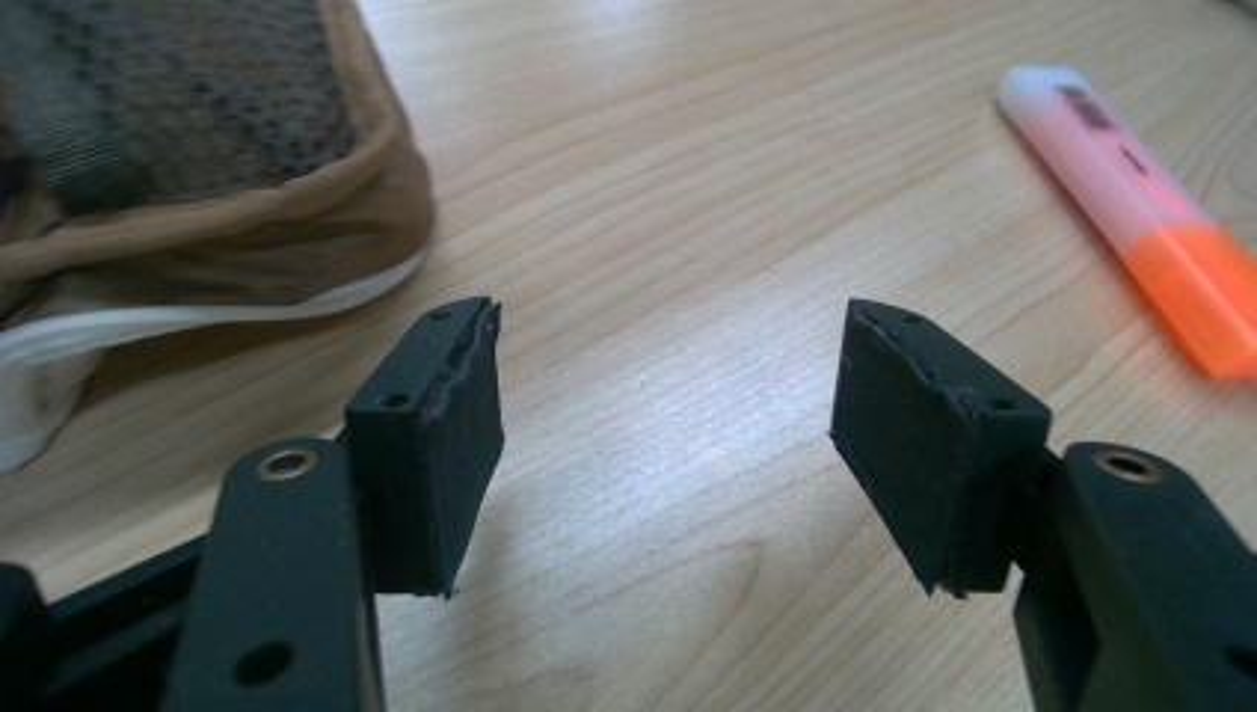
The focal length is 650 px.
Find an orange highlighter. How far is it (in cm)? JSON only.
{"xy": [1193, 271], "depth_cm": 15.8}
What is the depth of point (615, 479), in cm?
12.9
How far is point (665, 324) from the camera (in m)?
0.153
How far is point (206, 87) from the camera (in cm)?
10.7
